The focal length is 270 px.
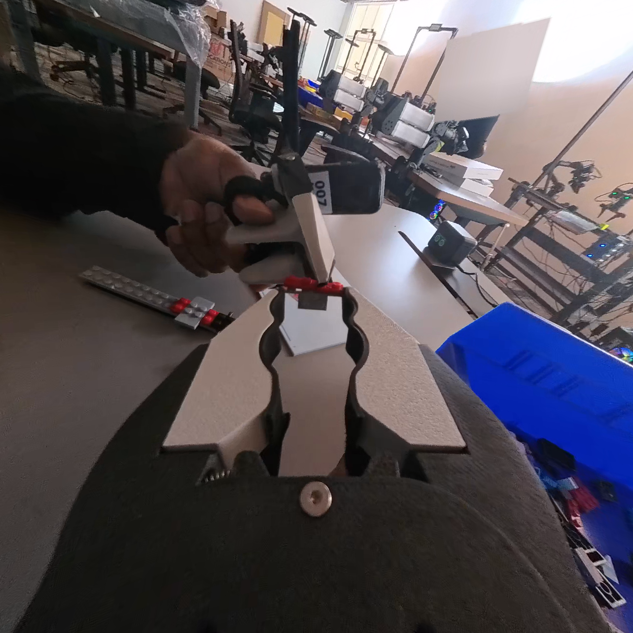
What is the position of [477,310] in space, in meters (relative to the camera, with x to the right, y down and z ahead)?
(0.262, -0.010, 0.431)

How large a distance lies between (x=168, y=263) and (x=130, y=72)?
3399mm

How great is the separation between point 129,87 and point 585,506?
12.332 feet

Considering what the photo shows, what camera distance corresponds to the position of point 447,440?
65mm

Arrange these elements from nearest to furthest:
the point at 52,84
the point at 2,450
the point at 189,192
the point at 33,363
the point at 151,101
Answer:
the point at 2,450
the point at 33,363
the point at 189,192
the point at 52,84
the point at 151,101

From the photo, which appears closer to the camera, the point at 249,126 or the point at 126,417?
the point at 126,417

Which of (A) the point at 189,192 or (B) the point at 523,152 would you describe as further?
(B) the point at 523,152

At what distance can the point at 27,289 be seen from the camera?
0.611ft

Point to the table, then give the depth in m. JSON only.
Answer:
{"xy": [85, 359], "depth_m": 0.168}

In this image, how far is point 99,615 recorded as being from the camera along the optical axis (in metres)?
0.04

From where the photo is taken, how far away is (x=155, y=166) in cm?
21.9

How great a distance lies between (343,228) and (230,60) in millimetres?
5025

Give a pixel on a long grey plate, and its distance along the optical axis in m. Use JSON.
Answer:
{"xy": [137, 291], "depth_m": 0.208}

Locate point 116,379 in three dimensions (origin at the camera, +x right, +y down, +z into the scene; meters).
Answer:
(-0.126, 0.039, 0.167)

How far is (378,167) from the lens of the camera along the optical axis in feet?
0.79

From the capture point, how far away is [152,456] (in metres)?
0.06

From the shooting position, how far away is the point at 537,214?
269.1 centimetres

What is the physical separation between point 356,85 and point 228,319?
1.81 meters

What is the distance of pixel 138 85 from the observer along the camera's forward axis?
3.33 metres

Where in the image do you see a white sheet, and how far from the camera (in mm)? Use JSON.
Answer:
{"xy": [308, 339], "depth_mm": 248}
